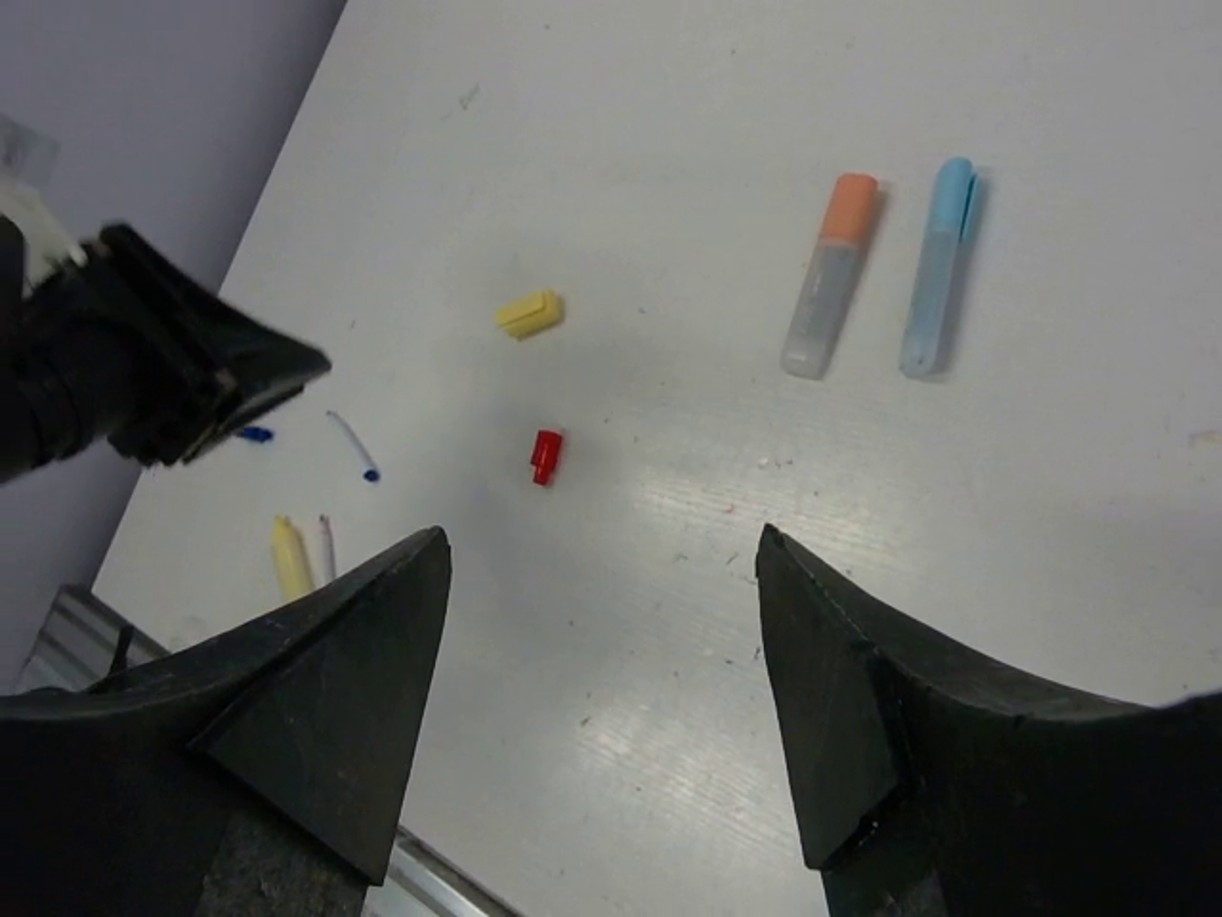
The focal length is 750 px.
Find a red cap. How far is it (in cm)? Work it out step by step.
Pixel: (545, 457)
Endpoints: (538, 485), (551, 431)
Size in pixels = sqrt((551 - 538)^2 + (485 - 431)^2) = 56 px
True size: about 3.5 cm
Distance = focal length * true size / size in pixels = 750 * 3.5 / 56 = 46.9 cm
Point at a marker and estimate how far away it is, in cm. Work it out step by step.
Pixel: (951, 211)
Endpoints: (917, 377), (963, 160)
Size in pixels = sqrt((963 - 917)^2 + (377 - 160)^2) = 222 px
True size: about 11.9 cm
Distance = focal length * true size / size in pixels = 750 * 11.9 / 222 = 40.2 cm
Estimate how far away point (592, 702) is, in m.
0.429
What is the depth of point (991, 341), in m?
0.376
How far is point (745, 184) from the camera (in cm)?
47.5
